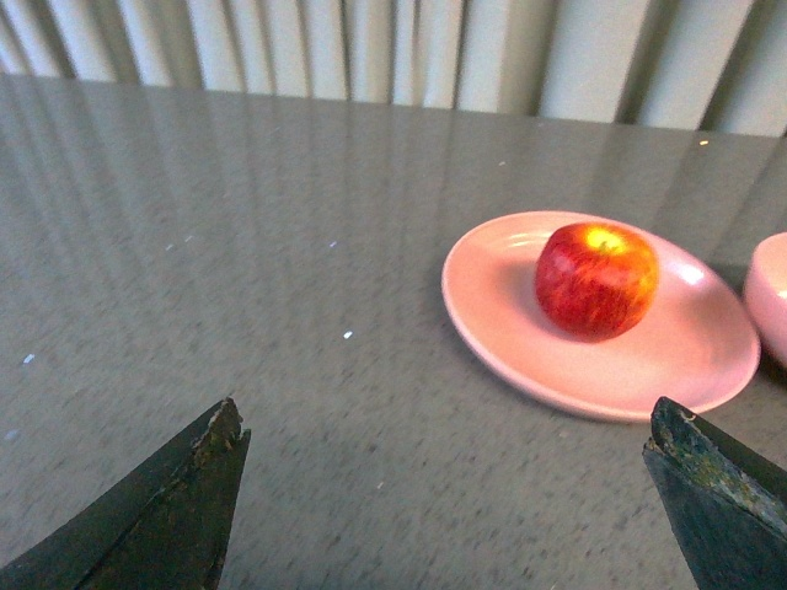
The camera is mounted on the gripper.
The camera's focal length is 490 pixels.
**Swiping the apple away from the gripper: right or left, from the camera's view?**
Right.

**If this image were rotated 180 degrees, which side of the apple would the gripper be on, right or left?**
Right.

